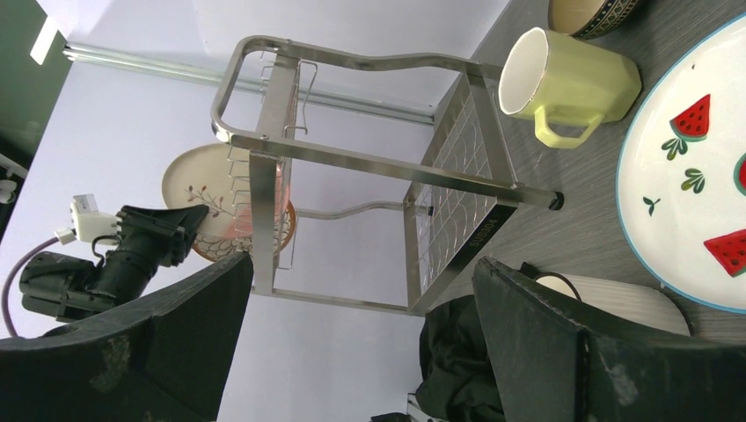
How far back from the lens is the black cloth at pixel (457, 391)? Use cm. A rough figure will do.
45cm.
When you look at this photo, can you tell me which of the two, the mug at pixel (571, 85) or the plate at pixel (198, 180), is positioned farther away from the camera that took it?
The plate.
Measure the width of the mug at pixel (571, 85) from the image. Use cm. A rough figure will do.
13cm.
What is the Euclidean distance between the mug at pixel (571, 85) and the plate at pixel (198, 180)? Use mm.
582mm.
